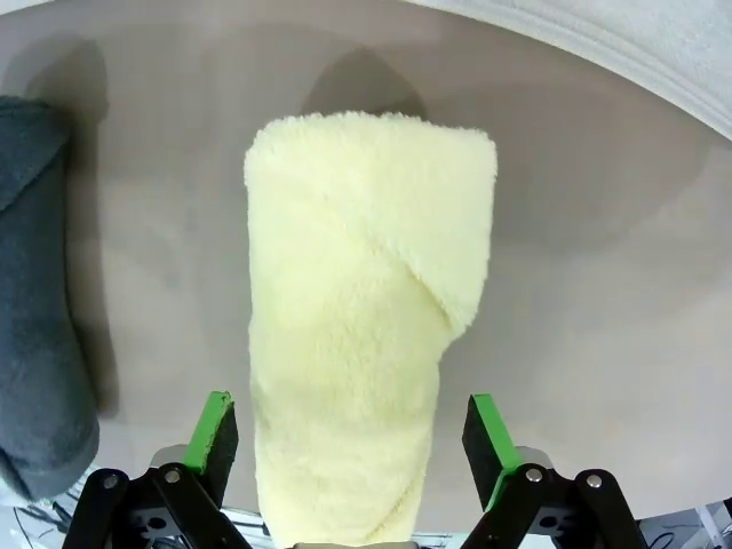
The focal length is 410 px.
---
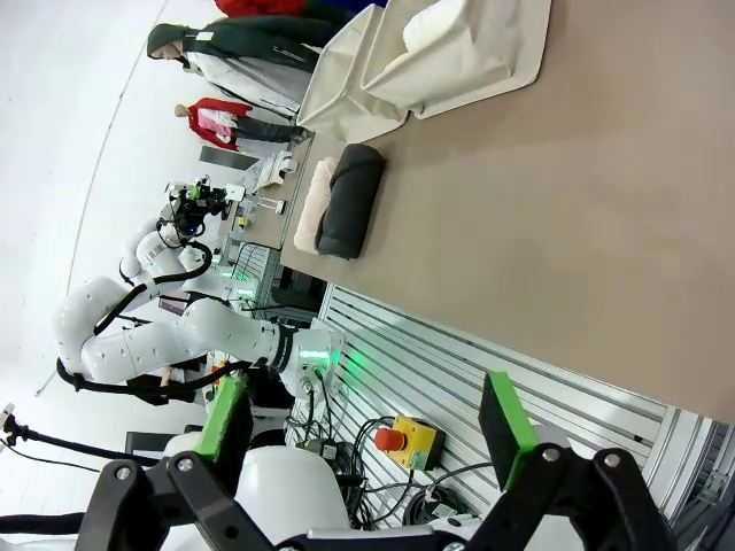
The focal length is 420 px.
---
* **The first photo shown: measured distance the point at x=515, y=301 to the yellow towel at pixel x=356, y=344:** 9.6 cm.
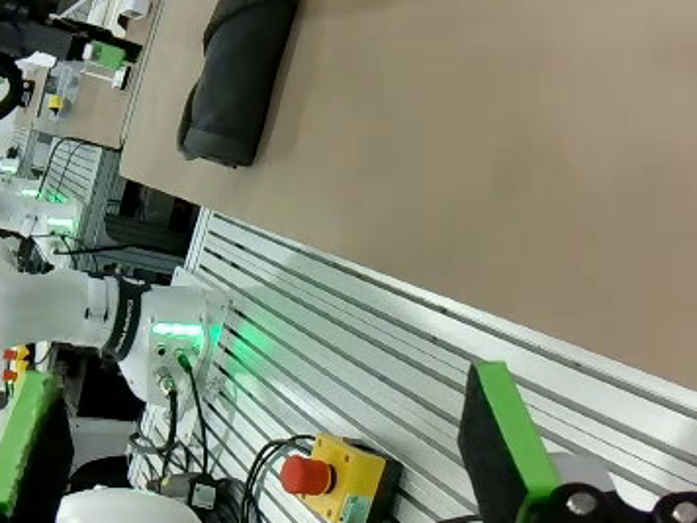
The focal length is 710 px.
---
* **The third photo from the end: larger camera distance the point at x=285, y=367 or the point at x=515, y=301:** The point at x=515, y=301.
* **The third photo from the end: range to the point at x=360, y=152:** 9.4 cm.
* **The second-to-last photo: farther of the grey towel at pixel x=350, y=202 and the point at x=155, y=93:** The point at x=155, y=93.
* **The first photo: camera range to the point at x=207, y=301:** 18.1 cm.
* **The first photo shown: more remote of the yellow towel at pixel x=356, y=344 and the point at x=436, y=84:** The point at x=436, y=84.
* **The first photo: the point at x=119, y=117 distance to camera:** 14.2 cm.
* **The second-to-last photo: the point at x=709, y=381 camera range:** 22.1 cm.
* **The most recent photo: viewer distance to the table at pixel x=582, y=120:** 40.1 cm.
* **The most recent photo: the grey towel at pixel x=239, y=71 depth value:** 69.8 cm.
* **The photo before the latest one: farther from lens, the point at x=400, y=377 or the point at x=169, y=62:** The point at x=169, y=62.
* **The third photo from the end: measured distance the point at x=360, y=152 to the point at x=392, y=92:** 6.1 cm.
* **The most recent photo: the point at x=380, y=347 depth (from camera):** 74.7 cm.
